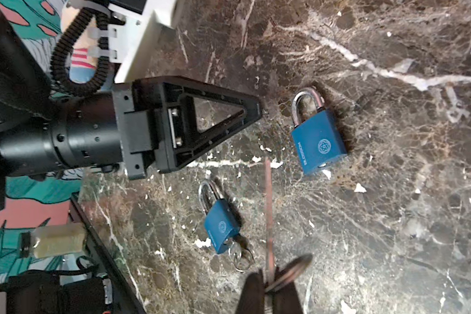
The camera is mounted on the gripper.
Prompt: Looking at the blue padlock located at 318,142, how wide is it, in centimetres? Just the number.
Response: 3.7

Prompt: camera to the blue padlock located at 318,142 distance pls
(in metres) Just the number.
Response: 0.227

